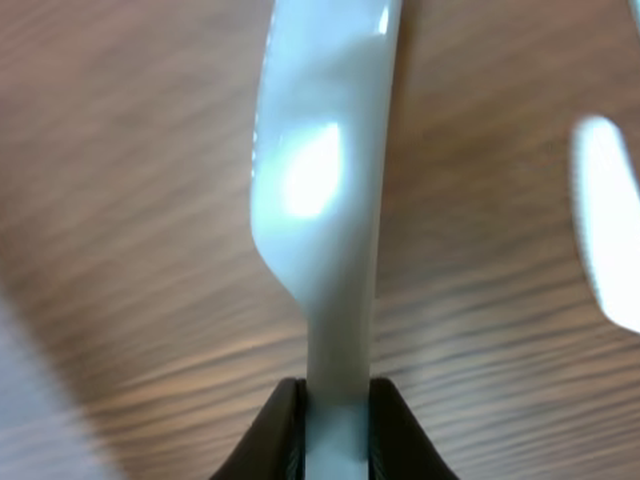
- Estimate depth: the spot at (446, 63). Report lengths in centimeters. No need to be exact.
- Estimated at 14 centimeters.
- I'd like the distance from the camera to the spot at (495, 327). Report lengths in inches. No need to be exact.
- The depth is 6 inches.
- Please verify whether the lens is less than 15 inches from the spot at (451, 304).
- yes
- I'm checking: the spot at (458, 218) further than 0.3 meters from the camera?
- no
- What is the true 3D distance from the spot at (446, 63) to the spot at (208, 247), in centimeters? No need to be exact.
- Just about 11 centimeters.
